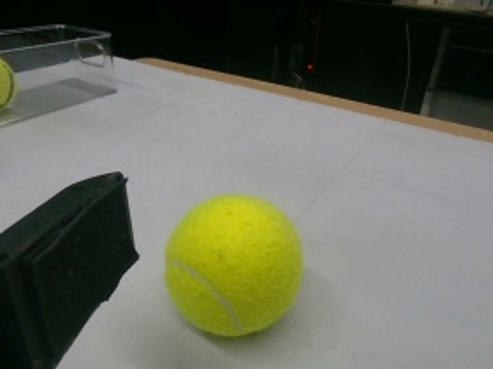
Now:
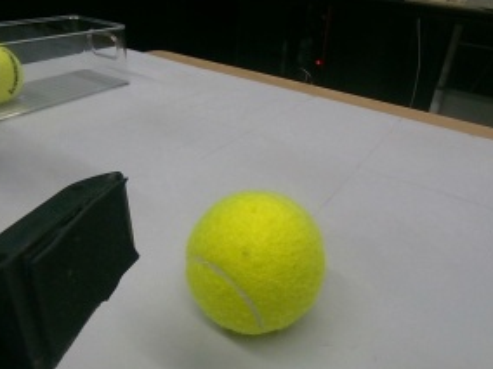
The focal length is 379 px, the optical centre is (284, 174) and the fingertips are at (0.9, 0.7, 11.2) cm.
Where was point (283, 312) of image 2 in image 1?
[260, 313]
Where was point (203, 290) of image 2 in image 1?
[181, 293]
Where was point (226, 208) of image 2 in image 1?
[203, 212]
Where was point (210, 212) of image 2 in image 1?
[188, 215]
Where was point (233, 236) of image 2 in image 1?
[209, 239]
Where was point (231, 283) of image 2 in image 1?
[207, 285]
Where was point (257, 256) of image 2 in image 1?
[232, 258]
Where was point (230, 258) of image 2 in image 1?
[205, 261]
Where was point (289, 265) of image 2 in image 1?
[264, 267]
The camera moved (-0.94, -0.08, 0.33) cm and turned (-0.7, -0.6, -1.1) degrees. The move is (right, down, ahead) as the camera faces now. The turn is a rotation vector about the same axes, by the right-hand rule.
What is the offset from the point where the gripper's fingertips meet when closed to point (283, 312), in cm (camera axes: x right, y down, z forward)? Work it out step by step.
Match in image 1: (260, 313)
Lens distortion: small
Without the rotation = (260, 313) rotated by (0.7, 0.6, 1.1) degrees = (261, 307)
Disparity in x = 261 - 283 = -22 px
Pixels from centre = 261 - 284 = -23 px
Depth = (focal length * move right - pixels from centre * move ahead) / disparity = (379 * (-0.94) - (-23) * 0.33) / (-22) = (-356.26 - (-7.59)) / (-22) = -348.67 / (-22) = 15.8 cm
Right of the camera = (x - centre x) * depth / focal length = (283 - 284) * 15.8 / 379 = 0.0 cm
Down from the camera = (y - centre y) * depth / focal length = (312 - 174) * 15.8 / 379 = 5.8 cm
From the fingertips = (right, down, depth) - fingertips = (0.0, 5.8, 15.8) - (0.9, 0.7, 11.2) = (-0.9, 5.1, 4.6) cm
Would the fingertips close on that exact spot? no
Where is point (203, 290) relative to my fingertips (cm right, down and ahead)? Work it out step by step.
Match in image 1: (181, 293)
Lens distortion: small
Without the rotation = (181, 293) rotated by (0.7, 0.6, 1.1) degrees = (183, 286)
Disparity in x = 183 - 203 = -20 px
Pixels from centre = 183 - 284 = -101 px
Depth = (focal length * move right - pixels from centre * move ahead) / disparity = (379 * (-0.94) - (-101) * 0.33) / (-20) = (-356.26 - (-33.33)) / (-20) = -322.93 / (-20) = 16.1 cm
Right of the camera = (x - centre x) * depth / focal length = (203 - 284) * 16.1 / 379 = -3.4 cm
Down from the camera = (y - centre y) * depth / focal length = (290 - 174) * 16.1 / 379 = 4.9 cm
From the fingertips = (right, down, depth) - fingertips = (-3.4, 4.9, 16.1) - (0.9, 0.7, 11.2) = (-4.3, 4.2, 4.9) cm
Would the fingertips close on that exact spot? no
